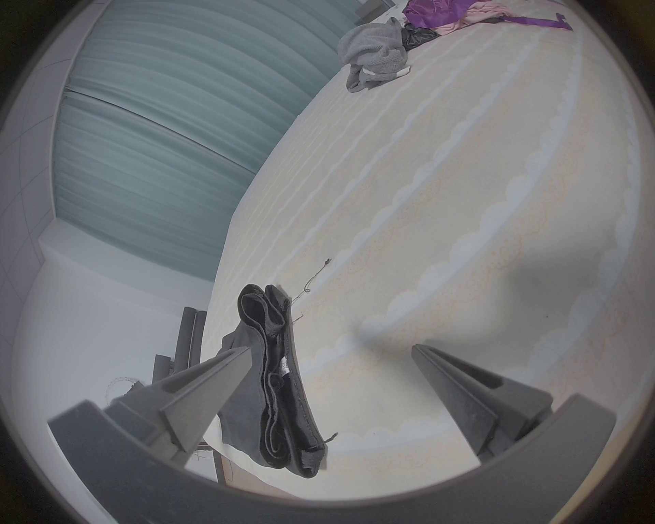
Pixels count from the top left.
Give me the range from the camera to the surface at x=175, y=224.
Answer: ~57 in.
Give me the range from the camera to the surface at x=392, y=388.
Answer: ~4 in.
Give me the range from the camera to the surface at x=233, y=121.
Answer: ~40 in.
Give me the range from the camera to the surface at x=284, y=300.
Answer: ~8 in.
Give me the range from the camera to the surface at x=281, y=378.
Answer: ~6 in.
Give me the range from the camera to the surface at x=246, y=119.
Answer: ~41 in.
